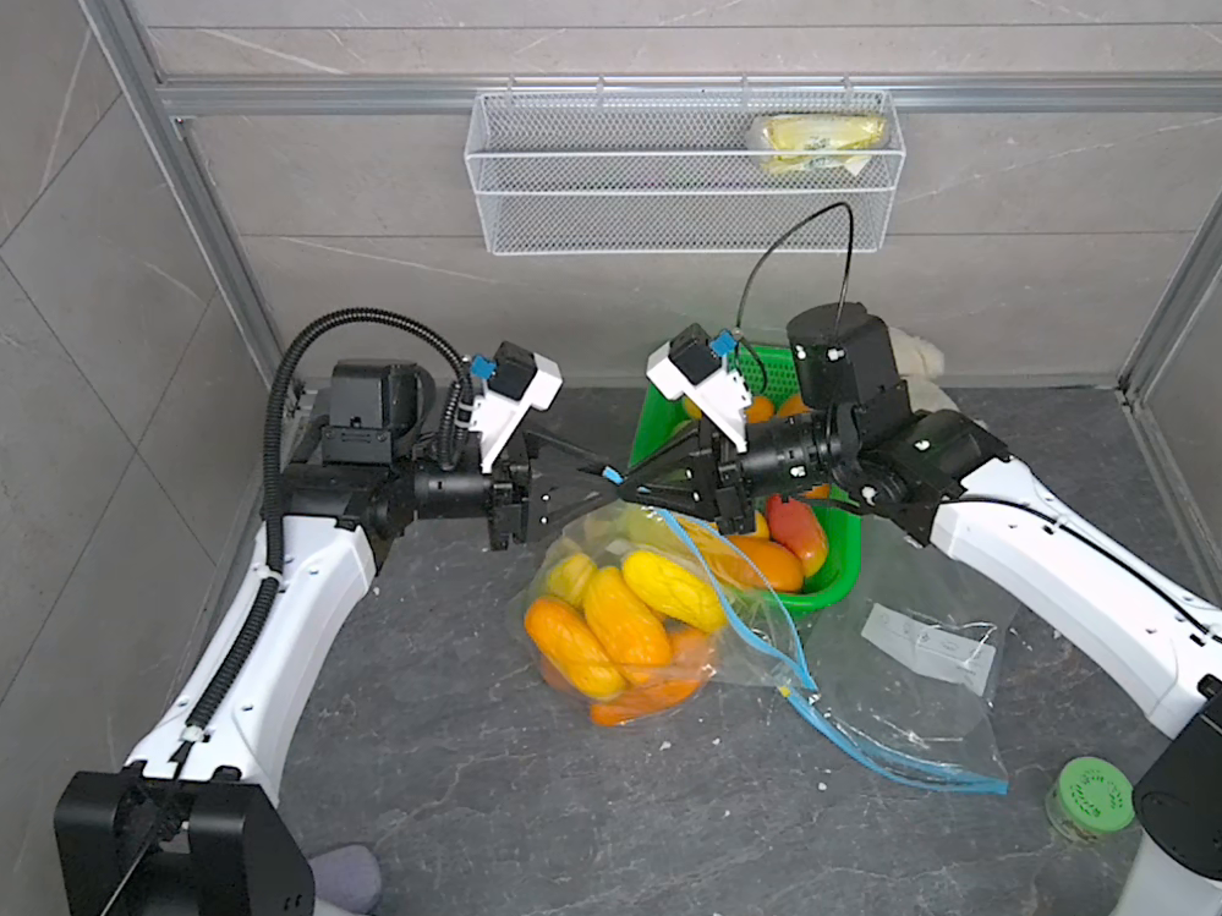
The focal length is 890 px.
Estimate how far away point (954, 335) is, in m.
1.17
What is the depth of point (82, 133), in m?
0.86
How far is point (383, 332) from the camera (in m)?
0.63
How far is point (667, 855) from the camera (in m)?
0.84
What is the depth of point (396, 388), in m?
0.65
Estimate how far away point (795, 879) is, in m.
0.83
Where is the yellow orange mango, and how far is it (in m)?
(564, 637), 0.835 m
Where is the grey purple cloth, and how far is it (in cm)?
(351, 876), 80.4 cm
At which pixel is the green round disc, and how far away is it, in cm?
(1105, 791), 83.2 cm
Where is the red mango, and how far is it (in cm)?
(794, 526), 102.2 cm
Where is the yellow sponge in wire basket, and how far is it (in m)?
(790, 141), 0.869 m
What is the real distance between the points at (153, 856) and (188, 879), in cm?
3.3
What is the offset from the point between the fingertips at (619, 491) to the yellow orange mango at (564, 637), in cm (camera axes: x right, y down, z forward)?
-5.9, 14.2, 13.8
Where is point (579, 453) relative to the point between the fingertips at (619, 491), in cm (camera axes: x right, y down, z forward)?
-3.5, -3.0, 3.1
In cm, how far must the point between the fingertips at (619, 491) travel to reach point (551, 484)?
6.0
